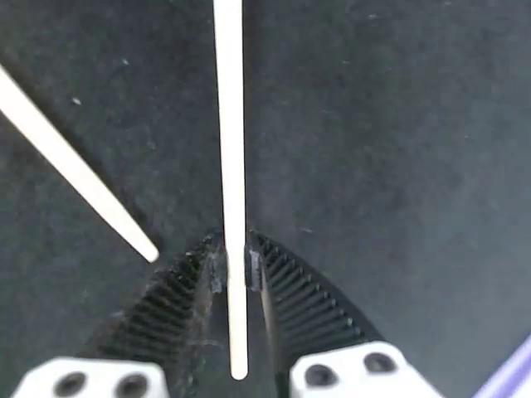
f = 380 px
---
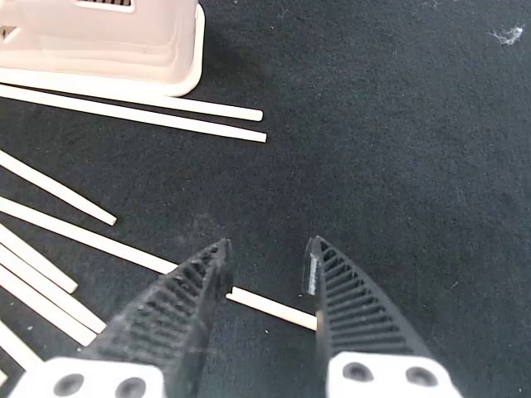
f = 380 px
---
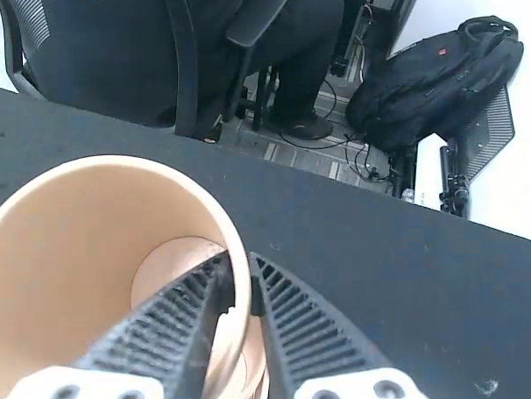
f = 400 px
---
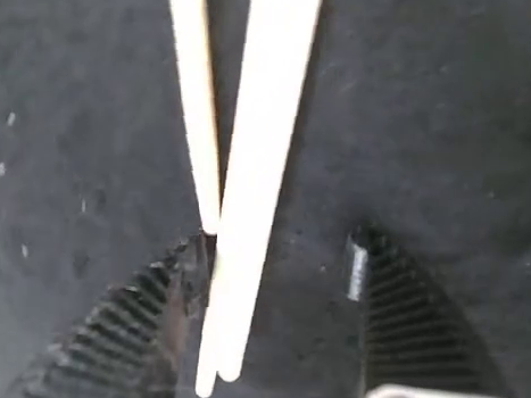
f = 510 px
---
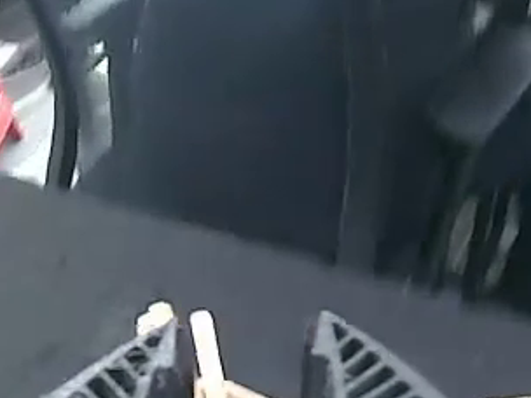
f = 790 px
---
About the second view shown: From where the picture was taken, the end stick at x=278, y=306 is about 18.1 centimeters away.
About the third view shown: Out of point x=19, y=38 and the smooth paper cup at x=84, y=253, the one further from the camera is point x=19, y=38.
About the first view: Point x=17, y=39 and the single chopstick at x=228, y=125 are 6.1 centimeters apart.
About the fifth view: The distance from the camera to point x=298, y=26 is 65.2 centimeters.
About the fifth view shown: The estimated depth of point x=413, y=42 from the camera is 67.2 centimeters.
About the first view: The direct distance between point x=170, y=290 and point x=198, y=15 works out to 7.8 centimeters.
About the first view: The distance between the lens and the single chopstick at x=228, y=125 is 12.4 centimeters.
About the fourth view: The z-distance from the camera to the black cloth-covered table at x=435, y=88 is 10.2 centimeters.
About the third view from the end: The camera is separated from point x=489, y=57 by 104.1 centimeters.
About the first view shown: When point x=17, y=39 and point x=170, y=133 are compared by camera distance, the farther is point x=170, y=133.
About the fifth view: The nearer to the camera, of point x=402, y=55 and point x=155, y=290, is point x=155, y=290.
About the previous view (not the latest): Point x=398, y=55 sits 9.9 centimeters from the camera.
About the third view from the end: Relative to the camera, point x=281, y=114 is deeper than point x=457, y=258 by 90.4 centimeters.
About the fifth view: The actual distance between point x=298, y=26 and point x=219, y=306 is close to 29.4 centimeters.
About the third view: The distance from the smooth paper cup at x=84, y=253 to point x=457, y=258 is 36.9 centimeters.
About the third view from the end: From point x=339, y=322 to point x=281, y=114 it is 125.7 centimeters.
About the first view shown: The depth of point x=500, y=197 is 19.0 centimeters.
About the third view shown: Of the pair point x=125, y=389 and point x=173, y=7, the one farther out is point x=173, y=7.
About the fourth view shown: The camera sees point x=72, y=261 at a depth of 12.8 centimeters.
